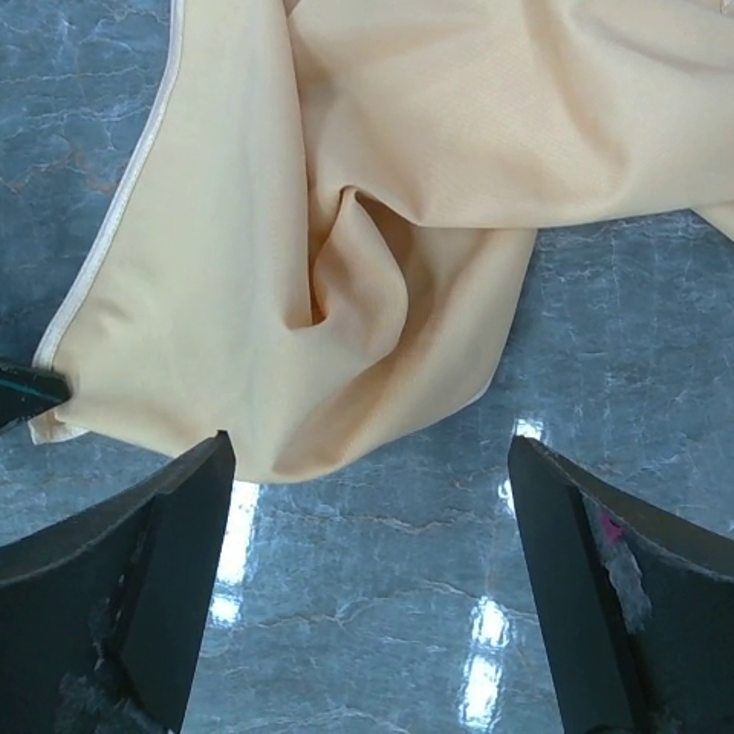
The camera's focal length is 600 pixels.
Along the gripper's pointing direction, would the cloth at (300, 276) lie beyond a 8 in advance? no
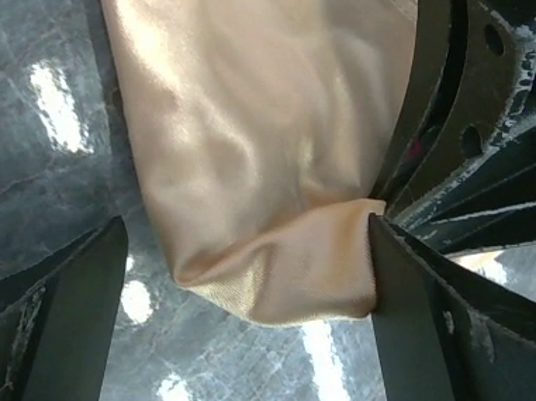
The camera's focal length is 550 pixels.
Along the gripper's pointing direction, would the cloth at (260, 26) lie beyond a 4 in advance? no
